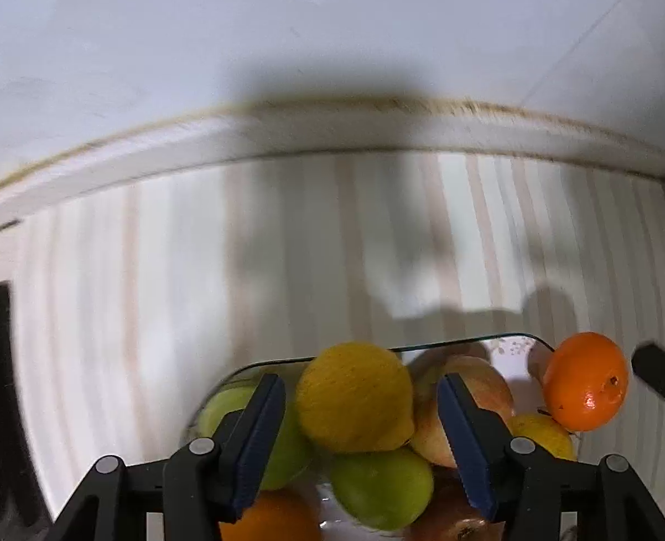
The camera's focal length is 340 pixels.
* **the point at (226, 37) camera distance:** 15.1 cm
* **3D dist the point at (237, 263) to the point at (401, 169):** 12.9 cm
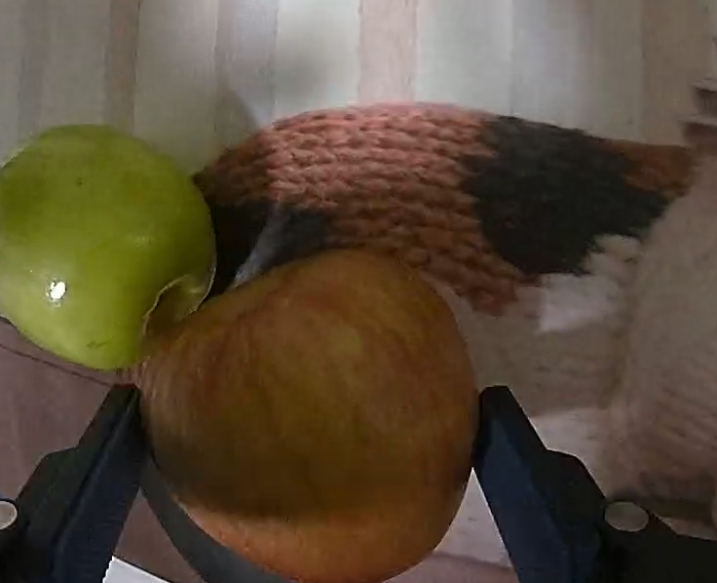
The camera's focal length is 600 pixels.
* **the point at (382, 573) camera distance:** 10.2 cm
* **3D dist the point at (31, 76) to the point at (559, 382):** 18.0 cm
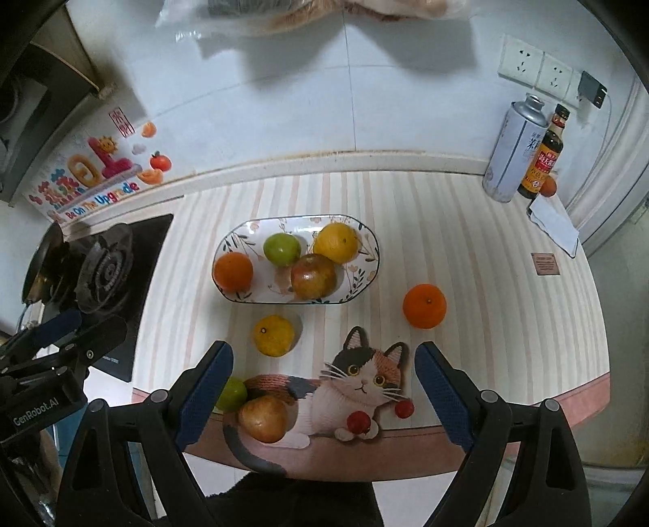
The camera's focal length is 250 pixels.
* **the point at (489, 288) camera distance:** 35.2 cm
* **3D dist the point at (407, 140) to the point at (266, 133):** 27.8 cm
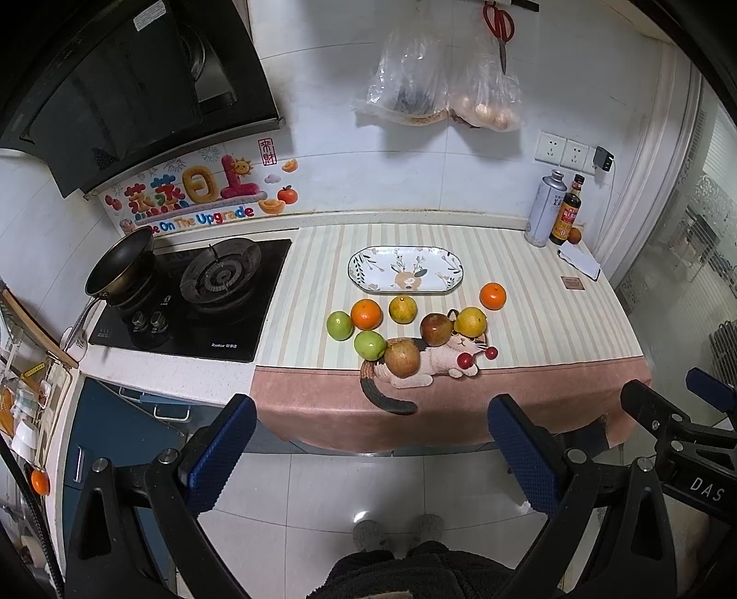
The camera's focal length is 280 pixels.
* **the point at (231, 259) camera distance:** 72.4 cm
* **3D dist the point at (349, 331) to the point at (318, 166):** 46.0 cm
